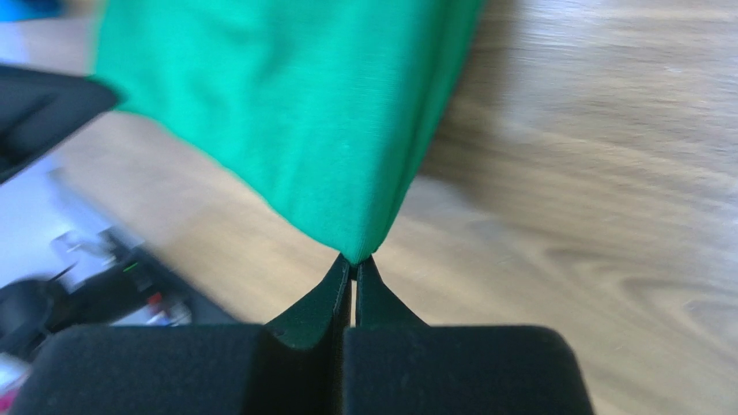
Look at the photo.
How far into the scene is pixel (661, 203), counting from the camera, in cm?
Maybe 12.7 centimetres.
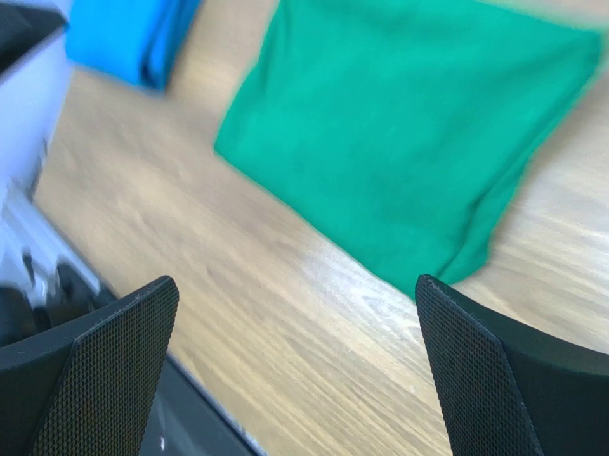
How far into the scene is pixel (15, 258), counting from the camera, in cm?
Maybe 64.6 centimetres.
